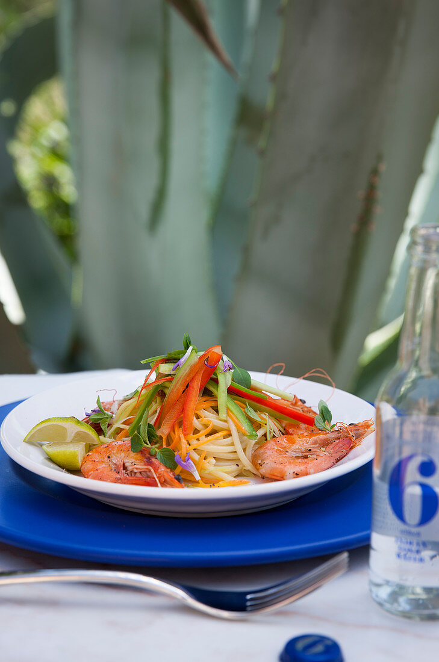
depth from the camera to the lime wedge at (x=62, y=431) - 61 cm
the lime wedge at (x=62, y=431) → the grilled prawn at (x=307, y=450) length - 15 cm
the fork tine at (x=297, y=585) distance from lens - 47 cm
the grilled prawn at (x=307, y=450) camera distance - 61 cm
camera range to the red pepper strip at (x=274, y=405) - 67 cm
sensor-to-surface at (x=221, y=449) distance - 66 cm
